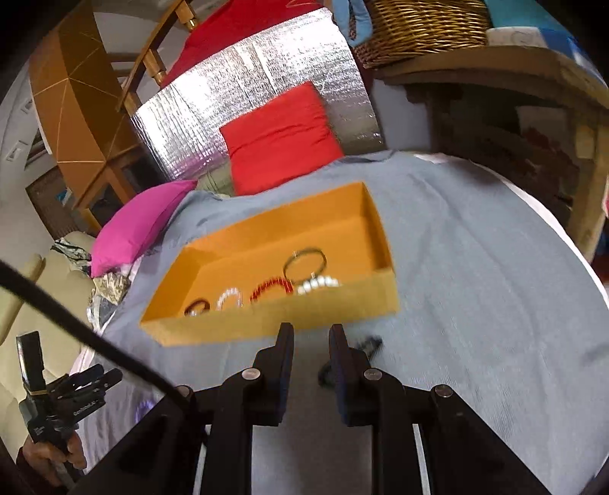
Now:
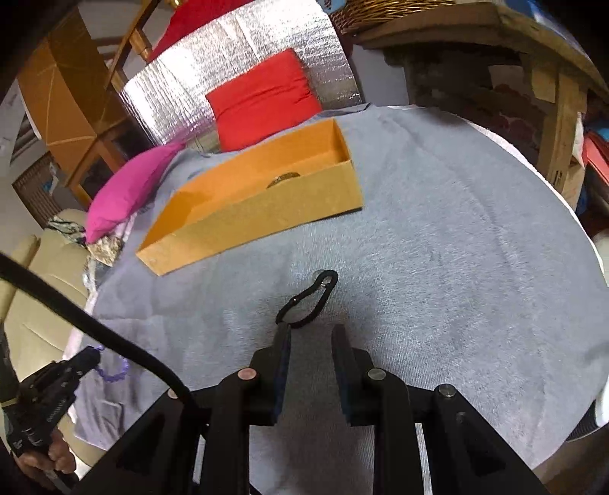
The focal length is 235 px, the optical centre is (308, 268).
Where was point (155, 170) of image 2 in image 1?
[163, 211]
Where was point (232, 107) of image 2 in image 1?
[247, 144]
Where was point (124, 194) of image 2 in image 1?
[129, 236]
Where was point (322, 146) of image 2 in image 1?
[349, 211]
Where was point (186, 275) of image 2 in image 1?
[194, 358]
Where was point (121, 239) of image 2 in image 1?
[127, 277]
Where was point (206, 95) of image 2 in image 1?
[220, 129]
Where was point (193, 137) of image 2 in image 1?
[206, 172]
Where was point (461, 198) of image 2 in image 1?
[505, 302]
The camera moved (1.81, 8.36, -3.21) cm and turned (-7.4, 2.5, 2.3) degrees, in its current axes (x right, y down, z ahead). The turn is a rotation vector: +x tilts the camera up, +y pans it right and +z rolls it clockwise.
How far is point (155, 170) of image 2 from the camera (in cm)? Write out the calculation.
Match in image 1: (163, 211)
Lens distortion: too large to triangulate
Estimated depth ≈ 57.7 cm
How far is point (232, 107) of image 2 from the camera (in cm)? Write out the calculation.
Match in image 1: (247, 144)
Lens distortion: too large to triangulate
Estimated depth ≈ 71.9 cm
